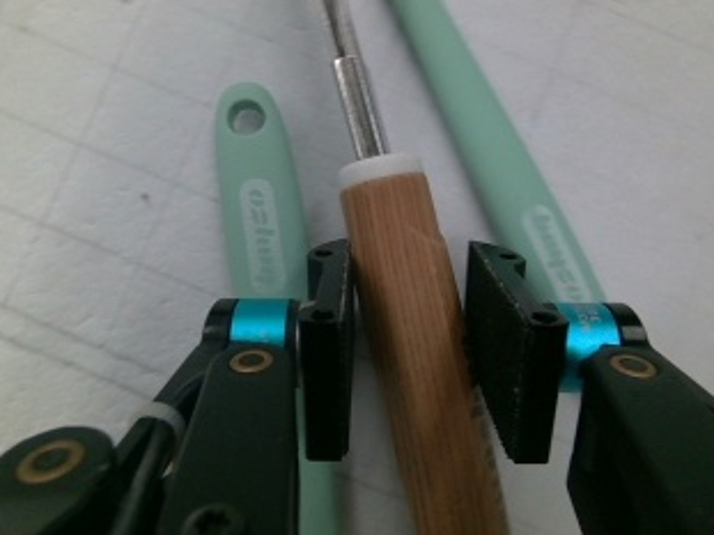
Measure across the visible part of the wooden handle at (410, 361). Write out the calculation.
True size ≈ 1.5 cm
Opposite edges: (376, 369), (461, 351)
Apparent size = √((461 − 376)² + (369 − 351)²) = 87 px
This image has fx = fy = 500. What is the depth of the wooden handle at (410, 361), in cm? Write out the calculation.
Distance = focal length × true size ÷ apparent size = 500 × 1.5 ÷ 87 = 8.6 cm
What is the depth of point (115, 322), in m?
0.110
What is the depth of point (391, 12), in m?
0.117
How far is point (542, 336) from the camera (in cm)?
6.7
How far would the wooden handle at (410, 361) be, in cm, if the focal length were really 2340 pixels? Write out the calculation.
Distance = focal length × true size ÷ apparent size = 2340 × 1.5 ÷ 87 = 40.3 cm
